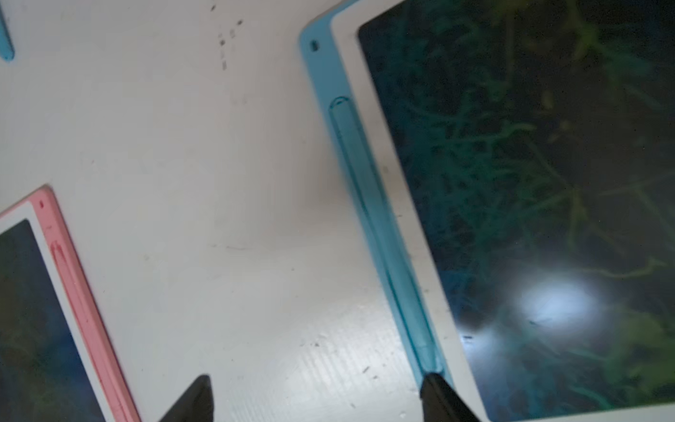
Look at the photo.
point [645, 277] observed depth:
0.134 meters
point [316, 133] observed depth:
0.154 meters
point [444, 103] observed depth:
0.138 meters
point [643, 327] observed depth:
0.135 meters
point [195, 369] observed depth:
0.188 meters
